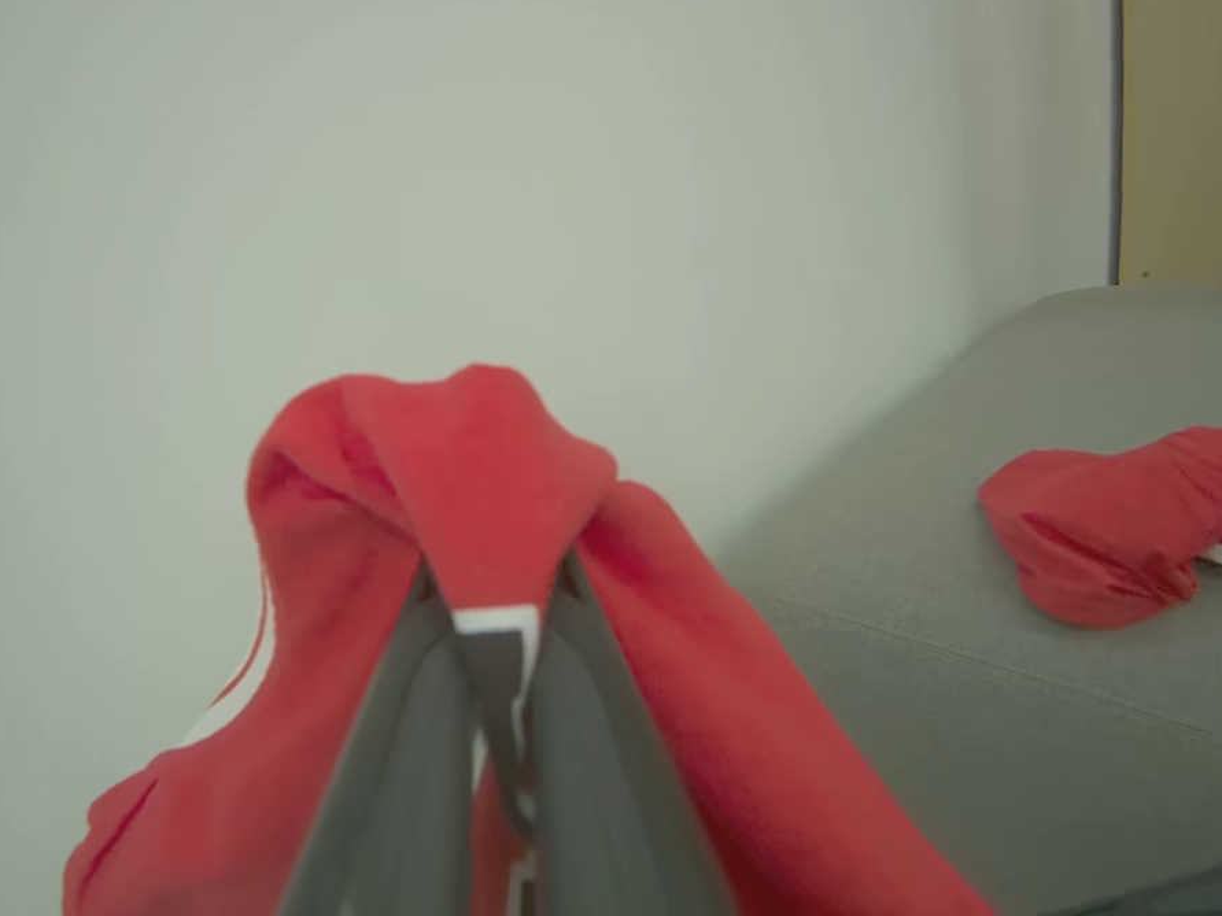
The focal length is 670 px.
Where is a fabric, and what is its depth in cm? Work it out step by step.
Position in the image: (1104, 520)
Edge pixels: (1145, 445), (1168, 606)
Apparent span = sqrt((1168 - 1145)^2 + (606 - 445)^2) = 163 px
Real span ≈ 10.5 cm
Distance = focal length * real span / apparent span = 670 * 10.5 / 163 = 43.2 cm
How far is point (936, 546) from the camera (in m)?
0.541
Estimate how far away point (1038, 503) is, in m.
0.462
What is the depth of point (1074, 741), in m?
0.405
